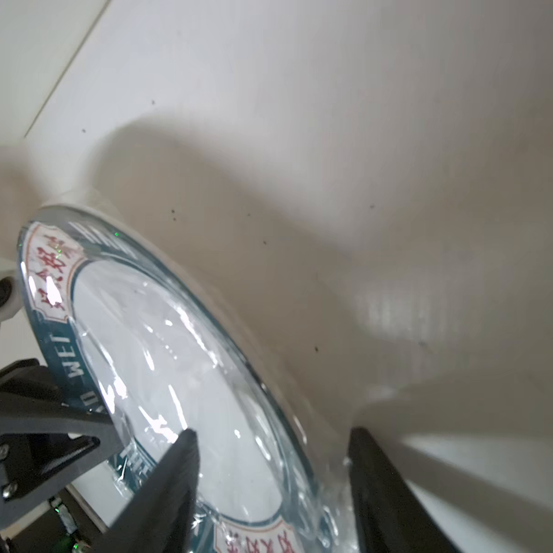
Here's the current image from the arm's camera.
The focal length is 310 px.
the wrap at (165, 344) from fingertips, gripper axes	left by 1.6 in / up by 0.3 in / forward by 1.4 in
